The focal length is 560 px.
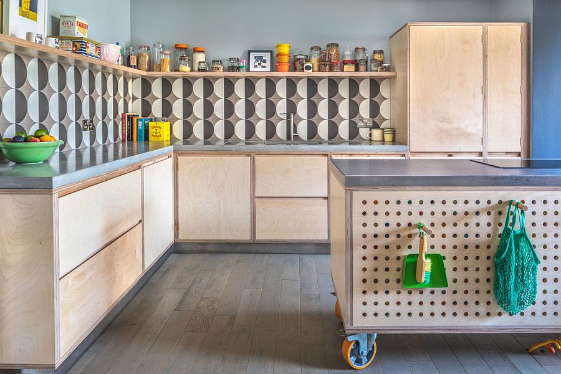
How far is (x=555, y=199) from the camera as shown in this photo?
7.64 feet

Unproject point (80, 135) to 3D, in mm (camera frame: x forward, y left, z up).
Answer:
(3961, 1409, 363)

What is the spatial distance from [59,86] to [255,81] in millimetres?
1925

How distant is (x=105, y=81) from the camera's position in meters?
4.44

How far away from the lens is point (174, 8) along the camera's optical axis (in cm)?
508

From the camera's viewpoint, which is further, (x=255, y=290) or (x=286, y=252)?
(x=286, y=252)

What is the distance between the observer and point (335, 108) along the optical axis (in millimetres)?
5098

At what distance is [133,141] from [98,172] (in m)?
2.15

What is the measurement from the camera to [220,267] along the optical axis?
4.12 meters

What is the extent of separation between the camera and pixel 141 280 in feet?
11.7

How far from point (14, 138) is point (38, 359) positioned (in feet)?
3.40

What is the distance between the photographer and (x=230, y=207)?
14.8 ft

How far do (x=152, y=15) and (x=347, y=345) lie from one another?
376 cm

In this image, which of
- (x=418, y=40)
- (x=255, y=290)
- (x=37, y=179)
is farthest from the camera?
(x=418, y=40)

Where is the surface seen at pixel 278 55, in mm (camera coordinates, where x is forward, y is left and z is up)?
(4934, 19, 1153)

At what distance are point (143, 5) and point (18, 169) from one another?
313 centimetres

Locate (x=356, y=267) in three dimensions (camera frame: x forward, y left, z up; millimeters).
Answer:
(2367, -322, -338)

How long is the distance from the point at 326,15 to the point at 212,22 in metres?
1.03

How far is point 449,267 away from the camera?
237cm

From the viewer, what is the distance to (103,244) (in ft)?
9.04

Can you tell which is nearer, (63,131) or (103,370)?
(103,370)

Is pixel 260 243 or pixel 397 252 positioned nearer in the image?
pixel 397 252

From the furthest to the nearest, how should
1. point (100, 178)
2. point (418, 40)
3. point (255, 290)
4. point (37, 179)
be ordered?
point (418, 40)
point (255, 290)
point (100, 178)
point (37, 179)
